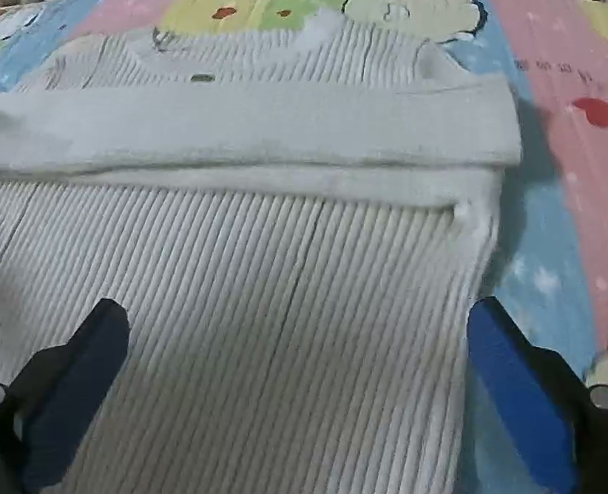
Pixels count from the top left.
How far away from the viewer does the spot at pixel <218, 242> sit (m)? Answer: 0.243 m
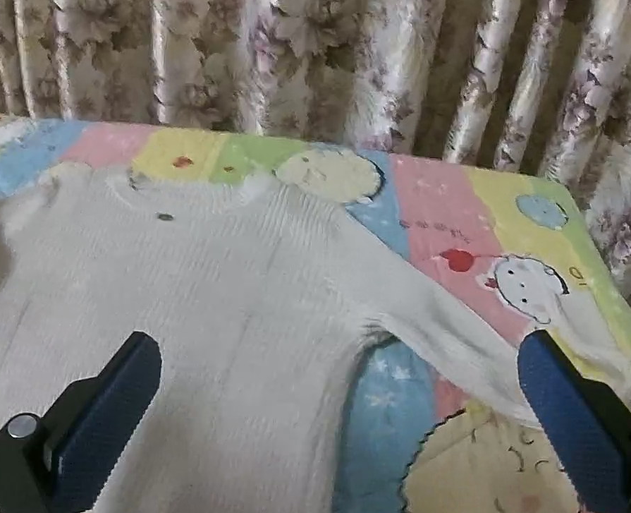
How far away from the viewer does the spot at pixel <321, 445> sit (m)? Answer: 0.274 m
